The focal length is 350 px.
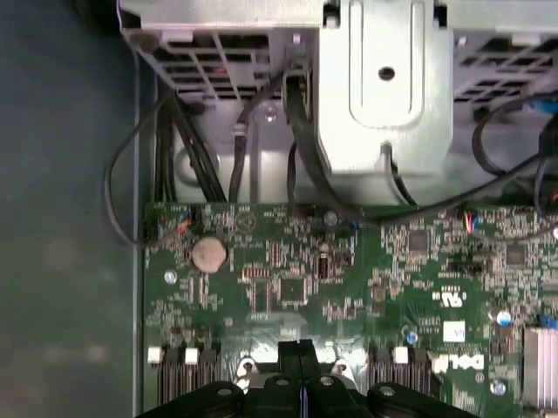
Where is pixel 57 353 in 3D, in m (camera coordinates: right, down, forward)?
(-0.084, 0.054, 0.131)

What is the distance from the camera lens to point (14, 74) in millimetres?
111

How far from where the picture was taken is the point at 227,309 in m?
0.205

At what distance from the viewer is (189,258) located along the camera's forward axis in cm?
20.3

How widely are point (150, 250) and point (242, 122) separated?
0.096 meters

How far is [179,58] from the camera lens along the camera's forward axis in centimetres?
15.4

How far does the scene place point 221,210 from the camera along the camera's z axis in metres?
0.205

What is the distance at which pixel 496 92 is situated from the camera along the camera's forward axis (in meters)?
0.190

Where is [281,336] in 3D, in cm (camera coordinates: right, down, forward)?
(0.2, 7.4, 20.5)

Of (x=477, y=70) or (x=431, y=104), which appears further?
(x=477, y=70)

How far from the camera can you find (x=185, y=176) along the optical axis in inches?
8.69

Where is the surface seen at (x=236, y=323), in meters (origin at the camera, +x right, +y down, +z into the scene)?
(-0.024, 0.066, 0.205)

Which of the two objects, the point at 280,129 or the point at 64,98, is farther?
the point at 280,129

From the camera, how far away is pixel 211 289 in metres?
0.205

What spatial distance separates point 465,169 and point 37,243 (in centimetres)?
22.7

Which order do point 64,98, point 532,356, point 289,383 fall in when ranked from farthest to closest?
point 532,356, point 64,98, point 289,383

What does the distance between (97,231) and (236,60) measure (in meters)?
0.101

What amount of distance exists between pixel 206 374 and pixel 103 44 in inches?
7.20

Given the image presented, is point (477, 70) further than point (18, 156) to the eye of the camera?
Yes

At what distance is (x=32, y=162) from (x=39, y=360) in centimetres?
7.0

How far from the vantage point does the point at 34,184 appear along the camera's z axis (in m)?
0.120

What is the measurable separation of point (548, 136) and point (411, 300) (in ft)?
0.357

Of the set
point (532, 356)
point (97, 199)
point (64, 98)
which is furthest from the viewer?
point (532, 356)
